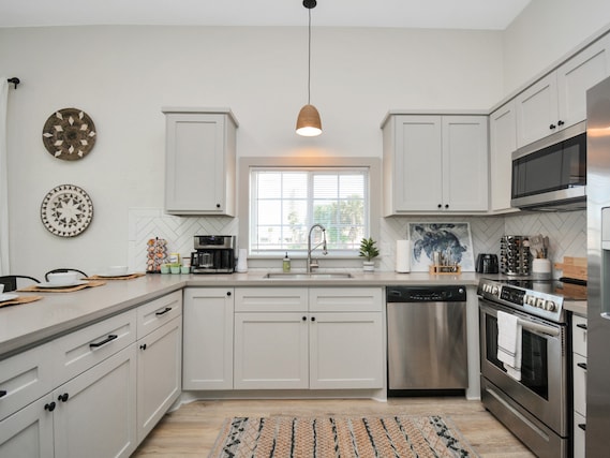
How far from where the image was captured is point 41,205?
325cm

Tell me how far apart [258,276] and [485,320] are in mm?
1740

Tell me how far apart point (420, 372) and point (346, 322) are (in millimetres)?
662

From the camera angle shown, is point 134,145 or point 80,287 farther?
point 134,145

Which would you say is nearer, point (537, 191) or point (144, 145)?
point (537, 191)

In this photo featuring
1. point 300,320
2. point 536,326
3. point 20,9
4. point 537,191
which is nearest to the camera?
point 536,326

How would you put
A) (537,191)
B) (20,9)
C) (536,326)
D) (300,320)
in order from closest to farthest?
1. (536,326)
2. (537,191)
3. (300,320)
4. (20,9)

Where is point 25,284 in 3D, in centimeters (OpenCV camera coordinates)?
(-261, 52, 326)

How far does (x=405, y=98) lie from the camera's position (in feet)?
10.7

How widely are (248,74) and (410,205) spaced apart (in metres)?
1.98

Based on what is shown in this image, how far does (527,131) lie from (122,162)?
3.43 meters

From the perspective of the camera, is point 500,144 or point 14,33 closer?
point 500,144

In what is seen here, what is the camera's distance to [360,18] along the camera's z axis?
315 cm

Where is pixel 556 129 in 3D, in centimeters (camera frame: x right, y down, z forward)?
(157, -62, 205)

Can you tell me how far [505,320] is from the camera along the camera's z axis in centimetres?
204

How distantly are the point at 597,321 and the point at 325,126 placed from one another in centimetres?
257

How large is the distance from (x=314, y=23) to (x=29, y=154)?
2.95m

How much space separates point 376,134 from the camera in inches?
127

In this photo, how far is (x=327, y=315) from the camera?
2523 mm

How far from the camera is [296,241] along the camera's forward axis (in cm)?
326

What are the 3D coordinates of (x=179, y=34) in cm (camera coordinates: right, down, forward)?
(-120, -186, 329)

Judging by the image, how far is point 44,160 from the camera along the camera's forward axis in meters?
3.27

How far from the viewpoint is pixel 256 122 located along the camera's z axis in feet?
10.7
